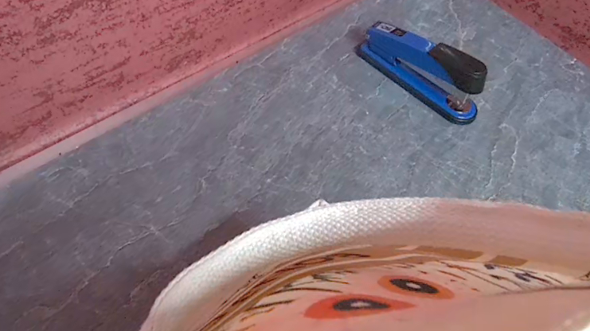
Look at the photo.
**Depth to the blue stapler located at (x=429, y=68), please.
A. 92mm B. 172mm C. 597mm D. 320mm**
C

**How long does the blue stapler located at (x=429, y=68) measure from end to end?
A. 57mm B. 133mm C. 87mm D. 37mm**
B

